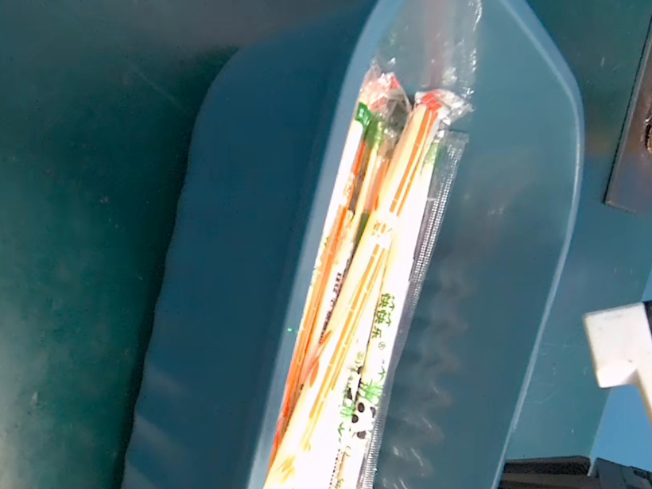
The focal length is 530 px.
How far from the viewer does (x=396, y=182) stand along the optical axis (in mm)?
219

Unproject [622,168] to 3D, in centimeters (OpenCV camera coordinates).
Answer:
(22.2, -5.1, 51.8)

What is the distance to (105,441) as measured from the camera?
0.155m

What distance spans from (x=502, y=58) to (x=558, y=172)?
0.062 m

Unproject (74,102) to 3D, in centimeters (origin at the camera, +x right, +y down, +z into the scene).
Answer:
(-6.6, -3.5, 13.2)

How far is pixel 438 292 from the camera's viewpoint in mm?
269

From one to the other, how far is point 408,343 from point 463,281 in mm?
36

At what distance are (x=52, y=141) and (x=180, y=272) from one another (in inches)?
1.91

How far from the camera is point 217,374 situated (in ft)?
0.427

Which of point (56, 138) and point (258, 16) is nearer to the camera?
point (56, 138)

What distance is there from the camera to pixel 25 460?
133 mm

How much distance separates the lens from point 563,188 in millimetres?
240

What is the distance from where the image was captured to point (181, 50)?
0.516 ft

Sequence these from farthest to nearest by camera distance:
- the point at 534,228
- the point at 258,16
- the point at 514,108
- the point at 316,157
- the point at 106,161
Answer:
the point at 534,228 > the point at 514,108 > the point at 258,16 > the point at 106,161 > the point at 316,157

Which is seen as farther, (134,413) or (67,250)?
(134,413)

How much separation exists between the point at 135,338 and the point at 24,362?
0.122 feet

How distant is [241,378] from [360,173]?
107 mm

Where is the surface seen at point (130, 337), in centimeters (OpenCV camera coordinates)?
(-6.1, 2.7, 15.7)

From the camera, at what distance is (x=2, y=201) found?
119mm

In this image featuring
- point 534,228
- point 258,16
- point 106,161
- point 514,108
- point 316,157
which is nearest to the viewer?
point 316,157

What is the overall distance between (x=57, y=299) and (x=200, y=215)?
0.046 m

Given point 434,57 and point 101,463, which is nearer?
point 101,463

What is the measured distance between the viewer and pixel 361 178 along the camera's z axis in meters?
0.212
